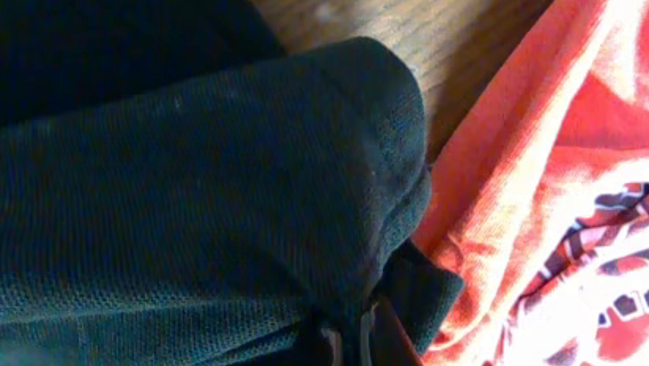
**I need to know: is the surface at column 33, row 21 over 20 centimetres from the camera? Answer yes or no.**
no

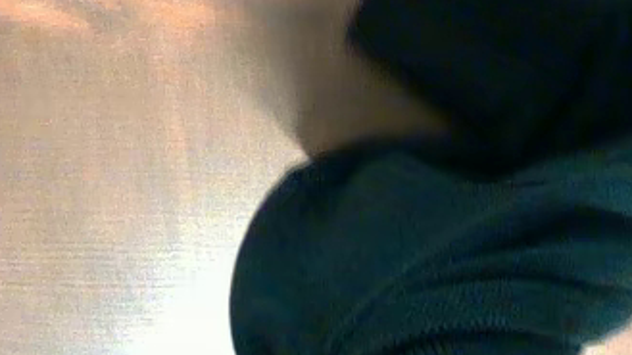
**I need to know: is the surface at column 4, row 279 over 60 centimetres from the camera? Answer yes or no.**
no

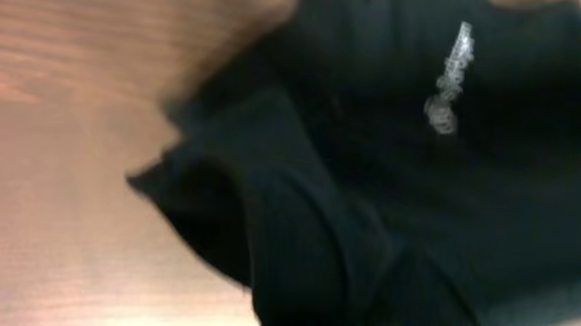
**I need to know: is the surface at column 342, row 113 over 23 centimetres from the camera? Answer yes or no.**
yes

